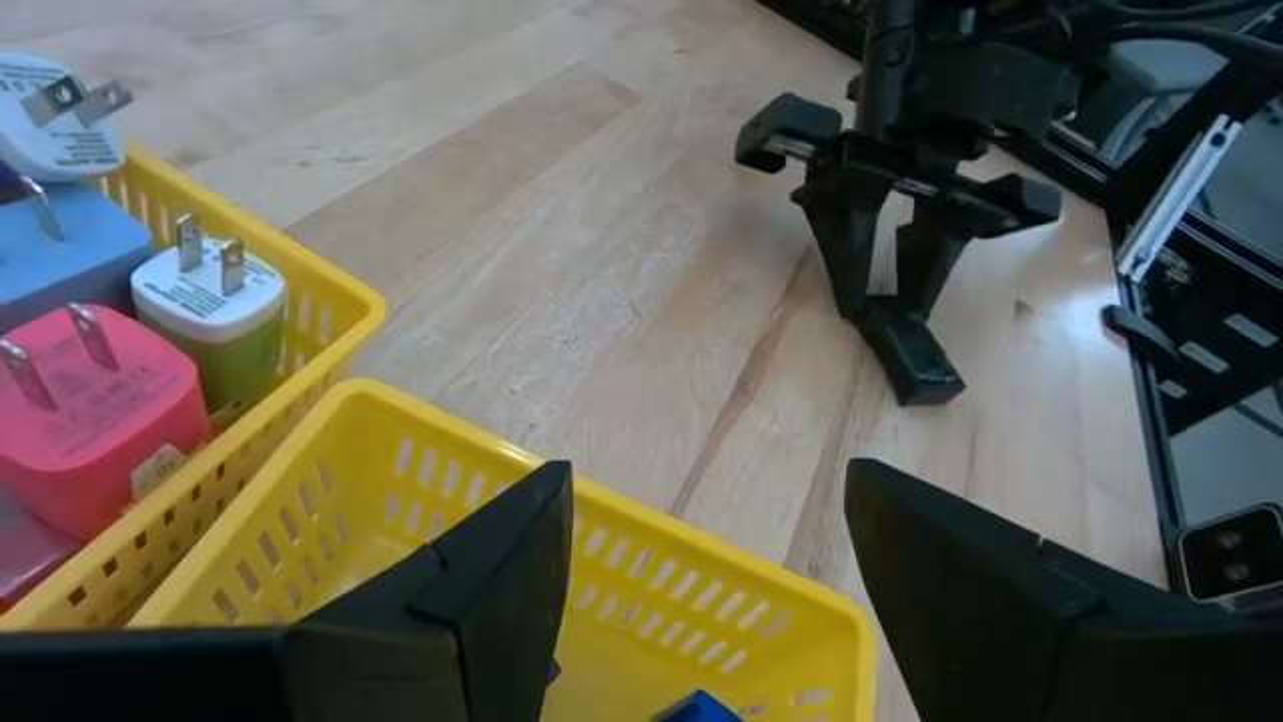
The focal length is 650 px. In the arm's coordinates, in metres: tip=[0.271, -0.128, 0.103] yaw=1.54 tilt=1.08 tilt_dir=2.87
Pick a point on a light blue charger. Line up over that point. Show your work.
Light blue charger: at (65, 269)
Spot straight below the gripper: (522, 658)
Error right in the image ≈ -0.134 m
Error up in the image ≈ 0.062 m
Image right, in the arm's axes = (cos(yaw), sin(yaw)) = (cos(1.54), sin(1.54)) = (0.031, 1.000)
Image up, in the arm's axes = (-sin(yaw), cos(yaw)) = (-1.000, 0.031)
Move = error right × image right + error up × image up = -0.134 × (0.031, 1.000) + 0.062 × (-1.000, 0.031) = (-0.066, -0.132) m
Goal = tip + move = (0.271, -0.128) + (-0.066, -0.132) = (0.205, -0.260) m
Distance to move = √((-0.066)² + (-0.132)²) = 0.148 m
Lined up already (within 0.02 m)? 0.148 ≥ 0.02, so no
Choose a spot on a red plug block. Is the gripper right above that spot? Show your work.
Red plug block: at (105, 418)
Spot straight below the gripper: (522, 658)
Error right in the image ≈ -0.105 m
Error up in the image ≈ 0.019 m
Image right, in the arm's axes = (cos(yaw), sin(yaw)) = (cos(1.54), sin(1.54)) = (0.031, 1.000)
Image up, in the arm's axes = (-sin(yaw), cos(yaw)) = (-1.000, 0.031)
Move = error right × image right + error up × image up = -0.105 × (0.031, 1.000) + 0.019 × (-1.000, 0.031) = (-0.022, -0.104) m
Goal = tip + move = (0.271, -0.128) + (-0.022, -0.104) = (0.249, -0.232) m
Distance to move = √((-0.022)² + (-0.104)²) = 0.106 m
Lined up (within 0.02 m)? 0.106 ≥ 0.02, so no
